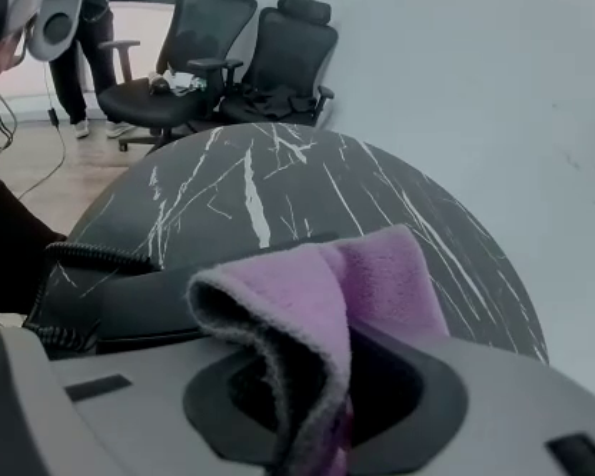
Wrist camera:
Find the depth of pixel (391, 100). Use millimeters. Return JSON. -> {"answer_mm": 745}
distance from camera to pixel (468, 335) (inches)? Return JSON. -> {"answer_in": 9.6}
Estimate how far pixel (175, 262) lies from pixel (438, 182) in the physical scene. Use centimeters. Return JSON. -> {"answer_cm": 71.7}
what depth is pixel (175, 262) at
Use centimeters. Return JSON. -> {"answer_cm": 20.8}
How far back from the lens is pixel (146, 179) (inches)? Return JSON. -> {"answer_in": 9.9}
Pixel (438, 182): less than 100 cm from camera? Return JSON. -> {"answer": true}
